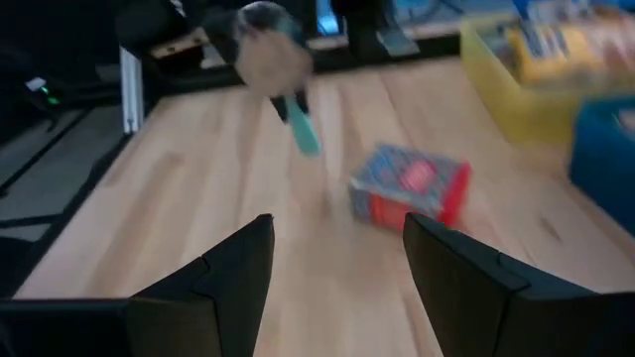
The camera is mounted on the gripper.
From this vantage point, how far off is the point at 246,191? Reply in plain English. Roughly 34.0cm from the viewpoint.
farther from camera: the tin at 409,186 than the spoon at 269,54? yes
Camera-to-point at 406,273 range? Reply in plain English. About 24.3cm from the camera.
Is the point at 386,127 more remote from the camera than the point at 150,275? yes
